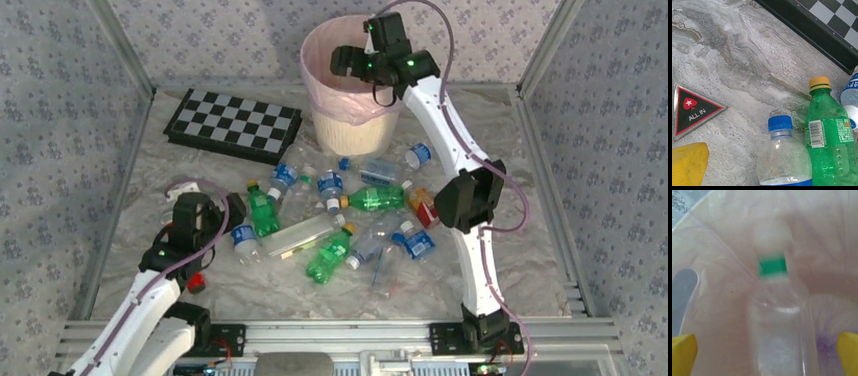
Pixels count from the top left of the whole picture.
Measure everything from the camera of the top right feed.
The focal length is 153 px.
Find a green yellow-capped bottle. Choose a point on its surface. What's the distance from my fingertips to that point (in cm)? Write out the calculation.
Where the fingertips would meet: pixel (783, 150), depth ≈ 9.3 cm
Green yellow-capped bottle: pixel (830, 136), depth ≈ 17.3 cm
Forward = object depth - fingertip depth = 17.3 - 9.3 = 8.0 cm
Right of the fingertips ≈ 5.5 cm
Down from the fingertips ≈ 1.4 cm
Distance = √(forward² + right² + down²) = √(8.0² + 5.5² + 1.4²) = 9.8 cm
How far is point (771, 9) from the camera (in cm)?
28.3
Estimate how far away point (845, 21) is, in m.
0.29
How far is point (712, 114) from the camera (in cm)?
18.7
